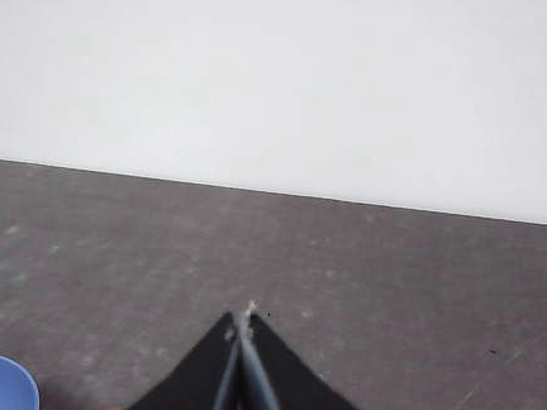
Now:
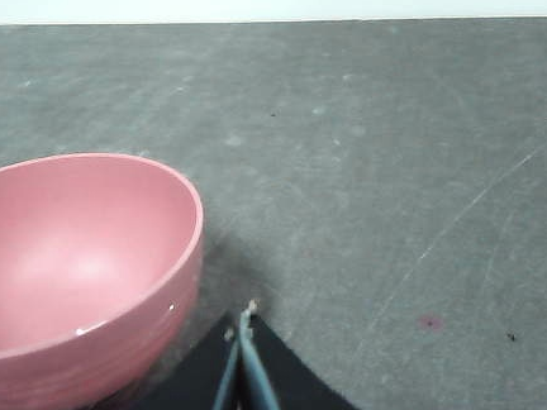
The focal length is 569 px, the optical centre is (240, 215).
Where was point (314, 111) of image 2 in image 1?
[303, 315]
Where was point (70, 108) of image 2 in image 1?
[96, 285]
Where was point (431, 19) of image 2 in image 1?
[401, 208]
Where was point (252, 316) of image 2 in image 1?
on the gripper
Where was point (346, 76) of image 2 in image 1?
[329, 273]
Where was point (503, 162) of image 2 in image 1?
[451, 397]
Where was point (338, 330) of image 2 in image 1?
out of view
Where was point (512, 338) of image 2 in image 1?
out of view
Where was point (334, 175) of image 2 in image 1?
hidden
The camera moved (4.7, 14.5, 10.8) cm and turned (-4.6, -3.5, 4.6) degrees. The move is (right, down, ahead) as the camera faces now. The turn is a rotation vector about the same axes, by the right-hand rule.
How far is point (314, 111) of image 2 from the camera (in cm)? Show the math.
Match in image 1: (303, 315)
Lens distortion: small
With the camera's turn undone = (303, 315) rotated by (4.6, 3.5, -4.6) degrees = (344, 262)
Disparity in y = 262 − 111 = 151 px
Pixels from centre = 262 − 215 = 47 px
Depth = (focal length × move down − pixels from centre × move ahead) ÷ disparity = (569 × 14.5 − 47 × 10.8) ÷ 151 = (8250.5 − 507.6) ÷ 151 = 7742.9 ÷ 151 = 51.3 cm
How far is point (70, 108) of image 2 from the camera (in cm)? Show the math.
Match in image 1: (96, 285)
Lens distortion: small
With the camera's turn undone = (96, 285) rotated by (4.6, 3.5, -4.6) degrees = (137, 248)
Disparity in y = 248 − 108 = 140 px
Pixels from centre = 248 − 215 = 33 px
Depth = (focal length × move down − pixels from centre × move ahead) ÷ disparity = (569 × 14.5 − 33 × 10.8) ÷ 140 = (8250.5 − 356.4) ÷ 140 = 7894.1 ÷ 140 = 56.4 cm
